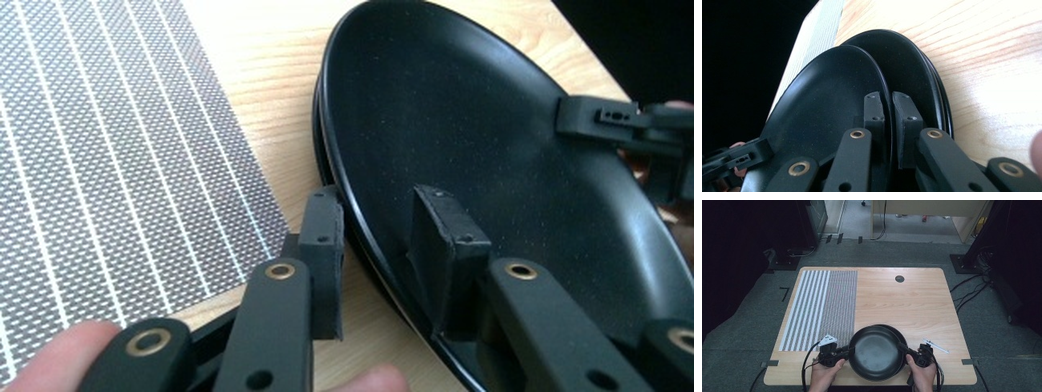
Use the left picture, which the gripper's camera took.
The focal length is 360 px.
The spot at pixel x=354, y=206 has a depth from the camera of 94 millimeters.
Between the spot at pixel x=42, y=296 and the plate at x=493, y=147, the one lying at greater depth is the plate at x=493, y=147.
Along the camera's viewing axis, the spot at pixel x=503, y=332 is 67 millimeters out.
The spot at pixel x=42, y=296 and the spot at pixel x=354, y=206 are 93 millimeters apart.
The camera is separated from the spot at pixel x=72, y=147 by 121 millimeters.
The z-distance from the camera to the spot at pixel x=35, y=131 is 118 millimeters.
